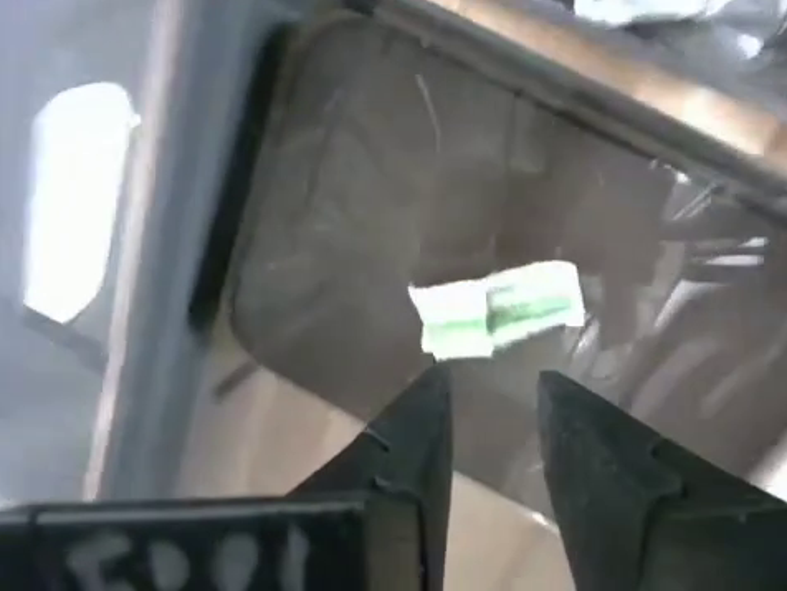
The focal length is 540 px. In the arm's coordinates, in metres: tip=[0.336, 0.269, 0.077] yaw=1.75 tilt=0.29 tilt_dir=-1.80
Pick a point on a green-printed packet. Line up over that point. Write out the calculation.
Green-printed packet: at (498, 310)
Where the gripper would land: (530, 328)
Offset right in the image ≈ -0.009 m
Offset up in the image ≈ 0.006 m
Image right, in the arm's axes = (cos(yaw), sin(yaw)) = (cos(1.75), sin(1.75)) = (-0.178, 0.984)
Image up, in the arm's axes = (-sin(yaw), cos(yaw)) = (-0.984, -0.178)
Move = offset right × image right + offset up × image up = -0.009 × (-0.178, 0.984) + 0.006 × (-0.984, -0.178) = (-0.004, -0.010) m
New position = tip + move = (0.336, 0.269) + (-0.004, -0.010) = (0.332, 0.259) m
Length of the move = √((-0.004)² + (-0.010)²) = 0.011 m
Lined up before moving (within 0.02 m)? 0.011 < 0.02, so yes
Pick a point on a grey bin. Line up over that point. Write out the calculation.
Grey bin: at (331, 211)
Where the gripper would land: (530, 328)
Offset right in the image ≈ -0.063 m
Offset up in the image ≈ 0.032 m
Image right, in the arm's axes = (cos(yaw), sin(yaw)) = (cos(1.75), sin(1.75)) = (-0.178, 0.984)
Image up, in the arm's axes = (-sin(yaw), cos(yaw)) = (-0.984, -0.178)
Move = offset right × image right + offset up × image up = -0.063 × (-0.178, 0.984) + 0.032 × (-0.984, -0.178) = (-0.020, -0.068) m
New position = tip + move = (0.336, 0.269) + (-0.020, -0.068) = (0.316, 0.201) m
Length of the move = √((-0.020)² + (-0.068)²) = 0.071 m
Lined up before moving (within 0.02 m)? 0.071 ≥ 0.02, so no
